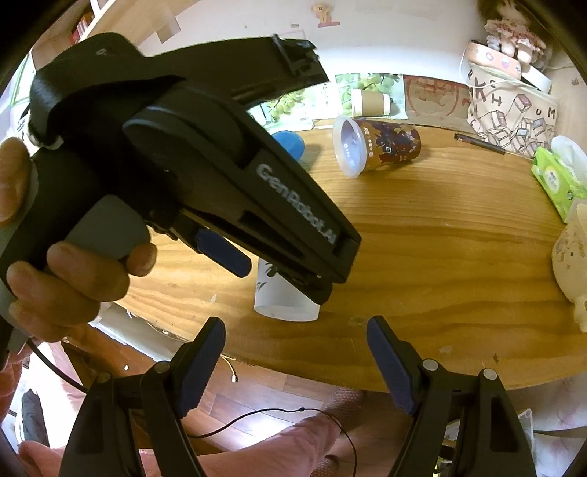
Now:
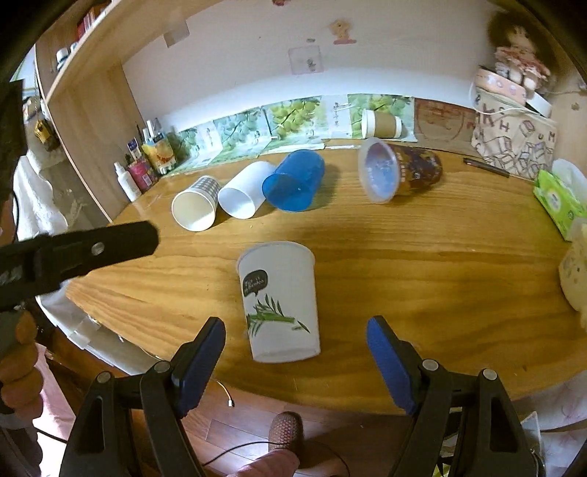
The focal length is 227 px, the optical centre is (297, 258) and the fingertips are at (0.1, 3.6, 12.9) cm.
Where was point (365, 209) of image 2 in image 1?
[341, 184]
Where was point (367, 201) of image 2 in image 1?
[343, 177]
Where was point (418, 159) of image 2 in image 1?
[390, 133]
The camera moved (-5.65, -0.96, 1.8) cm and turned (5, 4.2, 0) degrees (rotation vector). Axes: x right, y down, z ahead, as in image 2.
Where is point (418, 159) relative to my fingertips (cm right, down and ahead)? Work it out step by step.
Same point in image 1: (390, 133)
Lens distortion: too large to triangulate
Depth by eye ~ 24.5 cm
Right of the camera ~ 16.0 cm
Down from the camera ~ -13.0 cm
Offset = (right, down, depth) - fingertips = (16.0, -13.0, 24.5) - (0.1, 3.6, 12.9) = (15.9, -16.6, 11.6) cm
Would the fingertips close on that exact spot? no
